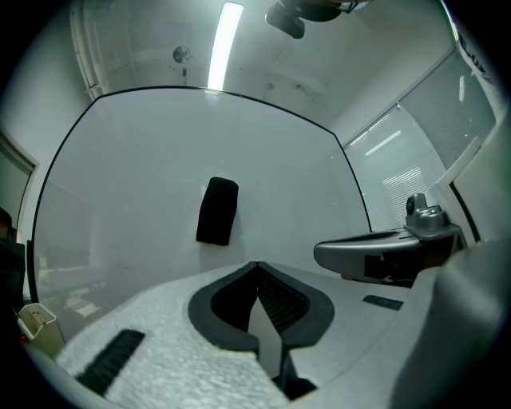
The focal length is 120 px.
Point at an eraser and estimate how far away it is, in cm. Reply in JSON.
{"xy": [216, 210], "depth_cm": 19.3}
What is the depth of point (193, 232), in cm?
18.8
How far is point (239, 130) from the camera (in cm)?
30.1
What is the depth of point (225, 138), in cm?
27.5
